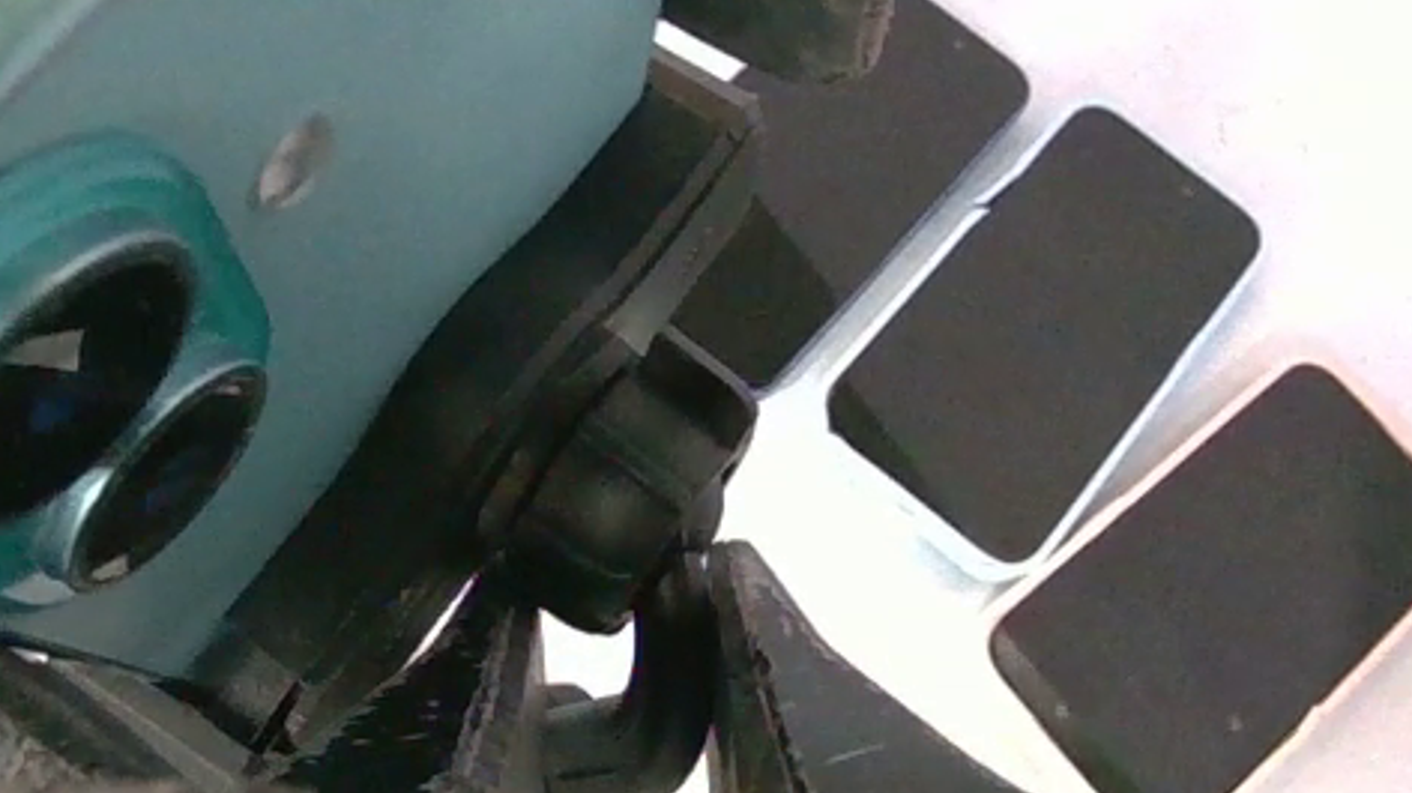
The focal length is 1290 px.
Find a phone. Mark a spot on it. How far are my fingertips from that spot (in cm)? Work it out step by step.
Where the fingertips would meet: pixel (629, 573), depth ≈ 14.9 cm
Phone: pixel (1210, 611), depth ≈ 33.9 cm
Forward = object depth − fingertip depth = 33.9 − 14.9 = 19.0 cm
Right of the fingertips ≈ 15.2 cm
Down from the fingertips ≈ 3.3 cm
Distance = √(forward² + right² + down²) = √(19.0² + 15.2² + 3.3²) = 24.6 cm
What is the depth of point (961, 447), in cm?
34.7
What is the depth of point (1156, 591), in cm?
34.0
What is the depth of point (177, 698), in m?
0.10
